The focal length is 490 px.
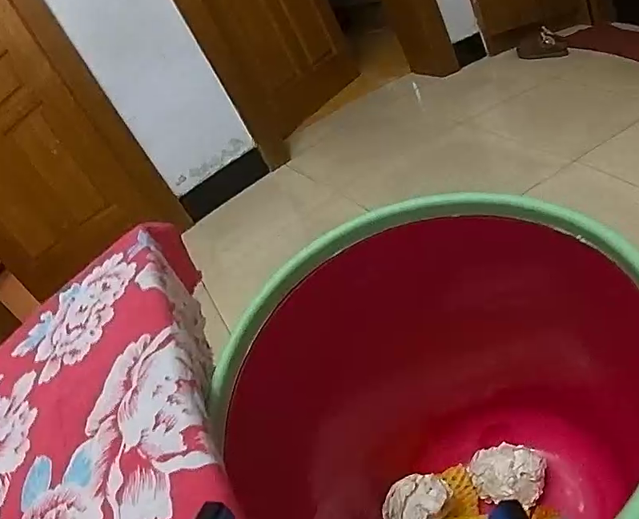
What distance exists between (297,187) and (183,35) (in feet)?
2.310

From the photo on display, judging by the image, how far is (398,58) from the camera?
253.1cm

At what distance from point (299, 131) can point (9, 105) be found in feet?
4.139

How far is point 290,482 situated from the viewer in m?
0.288

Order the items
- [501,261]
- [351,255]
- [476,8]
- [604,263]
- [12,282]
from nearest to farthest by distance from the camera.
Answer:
1. [604,263]
2. [501,261]
3. [351,255]
4. [476,8]
5. [12,282]

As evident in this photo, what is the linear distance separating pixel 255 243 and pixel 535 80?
1238 millimetres

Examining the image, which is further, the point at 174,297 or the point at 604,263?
the point at 174,297

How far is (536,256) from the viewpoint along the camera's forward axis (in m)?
0.256

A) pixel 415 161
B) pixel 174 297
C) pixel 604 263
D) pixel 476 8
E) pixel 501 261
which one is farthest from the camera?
pixel 476 8

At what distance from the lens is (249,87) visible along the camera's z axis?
1.772 m

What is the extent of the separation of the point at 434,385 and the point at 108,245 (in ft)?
6.421

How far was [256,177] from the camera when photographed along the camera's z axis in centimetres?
191.5

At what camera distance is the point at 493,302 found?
298 millimetres

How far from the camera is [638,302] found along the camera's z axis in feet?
0.609

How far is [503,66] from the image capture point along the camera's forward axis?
1.941 meters

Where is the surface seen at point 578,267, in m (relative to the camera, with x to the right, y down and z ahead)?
(0.133, -0.001, 0.231)

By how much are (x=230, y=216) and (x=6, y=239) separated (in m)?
1.097

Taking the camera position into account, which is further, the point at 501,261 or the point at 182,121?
the point at 182,121

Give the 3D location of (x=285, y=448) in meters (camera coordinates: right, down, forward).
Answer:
(-0.023, 0.118, 0.293)

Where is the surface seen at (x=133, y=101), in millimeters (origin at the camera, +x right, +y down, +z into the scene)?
(-650, -589, 1598)

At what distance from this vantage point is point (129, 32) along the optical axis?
1490mm

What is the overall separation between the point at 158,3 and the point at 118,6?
138 mm
